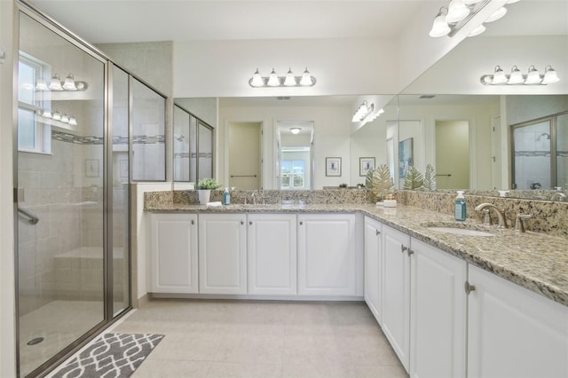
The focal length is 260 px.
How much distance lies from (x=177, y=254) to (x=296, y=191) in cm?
132

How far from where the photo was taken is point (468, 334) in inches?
34.1

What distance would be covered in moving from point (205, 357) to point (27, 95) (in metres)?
2.10

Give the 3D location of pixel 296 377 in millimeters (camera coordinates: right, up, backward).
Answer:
(72, -1054, -1437)

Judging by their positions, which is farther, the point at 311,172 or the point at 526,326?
the point at 311,172

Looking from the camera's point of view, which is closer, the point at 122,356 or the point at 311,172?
the point at 122,356

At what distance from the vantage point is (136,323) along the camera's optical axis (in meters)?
1.99

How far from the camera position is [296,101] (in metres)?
2.77

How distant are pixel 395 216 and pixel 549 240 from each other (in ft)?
2.62

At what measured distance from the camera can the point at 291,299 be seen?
2309 mm

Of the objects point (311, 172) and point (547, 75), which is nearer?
point (547, 75)

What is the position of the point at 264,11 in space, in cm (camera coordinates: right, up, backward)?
(-17, 157, -227)

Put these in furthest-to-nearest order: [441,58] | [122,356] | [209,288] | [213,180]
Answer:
1. [213,180]
2. [209,288]
3. [441,58]
4. [122,356]

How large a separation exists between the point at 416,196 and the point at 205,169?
85.1 inches

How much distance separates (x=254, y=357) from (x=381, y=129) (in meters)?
2.39

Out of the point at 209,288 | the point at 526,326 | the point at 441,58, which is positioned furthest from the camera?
the point at 209,288

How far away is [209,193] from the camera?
2684mm

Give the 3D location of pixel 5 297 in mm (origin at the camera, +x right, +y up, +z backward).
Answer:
(-1345, -526, -1243)

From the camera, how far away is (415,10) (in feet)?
7.43

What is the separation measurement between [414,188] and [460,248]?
169 cm

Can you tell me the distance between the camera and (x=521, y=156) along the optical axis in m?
1.31

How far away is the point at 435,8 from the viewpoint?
2.02 meters

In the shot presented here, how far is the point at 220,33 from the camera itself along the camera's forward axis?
262cm
